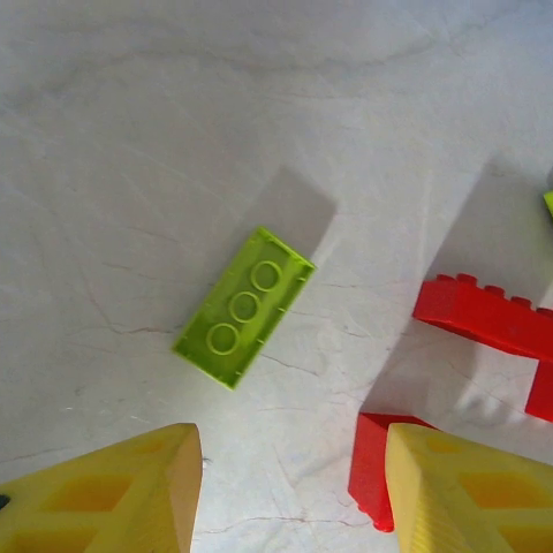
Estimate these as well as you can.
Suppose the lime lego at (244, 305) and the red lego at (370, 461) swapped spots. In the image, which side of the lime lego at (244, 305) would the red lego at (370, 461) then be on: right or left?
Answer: Left.
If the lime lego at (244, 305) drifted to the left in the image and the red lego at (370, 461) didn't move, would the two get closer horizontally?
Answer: No.
